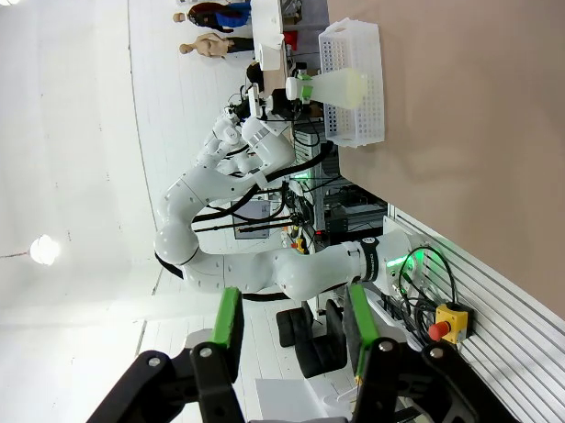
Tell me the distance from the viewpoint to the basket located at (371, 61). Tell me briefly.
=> Close to 64.8 cm.
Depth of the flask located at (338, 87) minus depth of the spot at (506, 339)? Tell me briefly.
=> by 16.4 cm
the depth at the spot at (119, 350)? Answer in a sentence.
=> I'd estimate 285.3 cm.
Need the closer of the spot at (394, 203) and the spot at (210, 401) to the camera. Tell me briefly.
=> The spot at (210, 401).
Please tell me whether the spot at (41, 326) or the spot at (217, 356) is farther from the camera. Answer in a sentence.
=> The more distant is the spot at (41, 326).
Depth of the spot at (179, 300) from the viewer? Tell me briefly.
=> Roughly 366.9 cm from the viewpoint.
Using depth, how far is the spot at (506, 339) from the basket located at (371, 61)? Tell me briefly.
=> Looks like 64.7 cm.
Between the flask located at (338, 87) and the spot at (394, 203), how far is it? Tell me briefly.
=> ~28.4 cm
